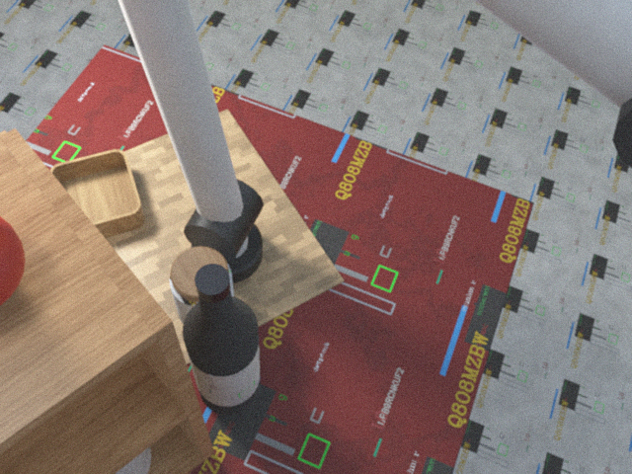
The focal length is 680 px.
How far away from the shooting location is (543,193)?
205.1 centimetres

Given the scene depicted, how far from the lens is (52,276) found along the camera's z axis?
1.511 feet

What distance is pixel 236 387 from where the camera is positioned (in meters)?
0.738

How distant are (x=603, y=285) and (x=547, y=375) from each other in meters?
0.336

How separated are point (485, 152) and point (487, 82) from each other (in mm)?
295

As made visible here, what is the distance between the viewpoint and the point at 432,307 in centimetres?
91.4

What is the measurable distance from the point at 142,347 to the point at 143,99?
695mm

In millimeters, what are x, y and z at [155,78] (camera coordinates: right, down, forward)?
(-146, -144, 617)

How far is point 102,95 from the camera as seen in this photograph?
106.0 cm

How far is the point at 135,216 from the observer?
918mm

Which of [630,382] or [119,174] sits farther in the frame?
[630,382]

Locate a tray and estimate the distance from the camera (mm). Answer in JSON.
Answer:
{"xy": [104, 191], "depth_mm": 967}

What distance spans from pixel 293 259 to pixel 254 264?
6.5 cm

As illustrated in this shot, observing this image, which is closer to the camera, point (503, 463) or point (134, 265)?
point (134, 265)

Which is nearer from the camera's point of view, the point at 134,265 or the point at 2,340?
the point at 2,340

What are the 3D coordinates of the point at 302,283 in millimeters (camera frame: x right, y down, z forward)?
(-18, 64, 917)

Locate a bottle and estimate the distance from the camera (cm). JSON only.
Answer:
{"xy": [222, 344], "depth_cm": 64.8}

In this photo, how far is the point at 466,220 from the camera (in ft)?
3.235

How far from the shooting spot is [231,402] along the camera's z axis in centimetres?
78.0
